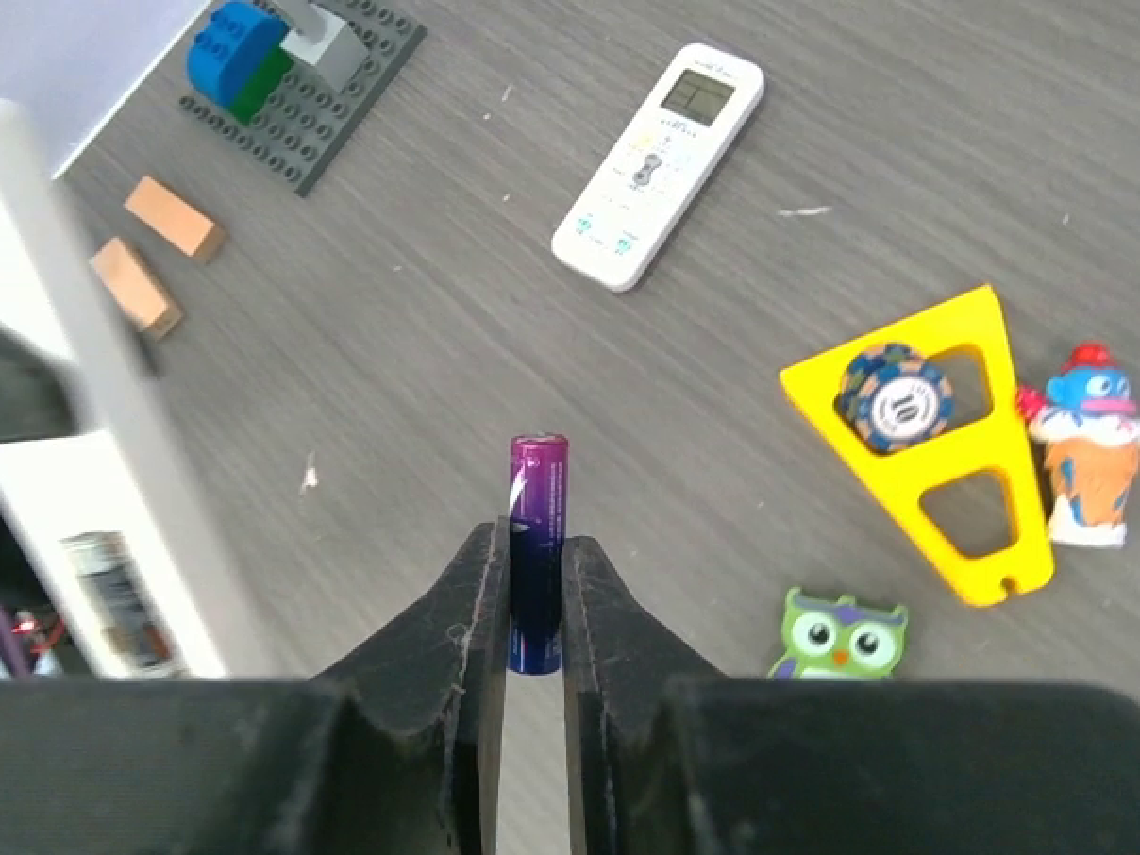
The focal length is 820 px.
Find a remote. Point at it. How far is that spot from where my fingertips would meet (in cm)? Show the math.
Where the fingertips would meet: at (534, 548), depth ≈ 14.9 cm
Remote: at (678, 136), depth ≈ 40.4 cm
Forward = object depth - fingertip depth = 40.4 - 14.9 = 25.5 cm
Right of the fingertips ≈ 6.6 cm
Down from the fingertips ≈ -17.5 cm
Straight-line distance = √(forward² + right² + down²) = √(25.5² + 6.6² + (-17.5)²) = 31.6 cm
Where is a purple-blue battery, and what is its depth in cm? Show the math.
Location: (538, 476)
Edges: (536, 674), (539, 437)
Span in the image = √((539 - 536)² + (674 - 437)²) = 237 px
True span ≈ 4.0 cm
Distance = focal length × true span / span in the image = 820 × 4.0 / 237 = 13.8 cm
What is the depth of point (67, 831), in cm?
3.0
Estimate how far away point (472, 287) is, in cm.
44.5
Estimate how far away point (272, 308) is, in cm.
48.4
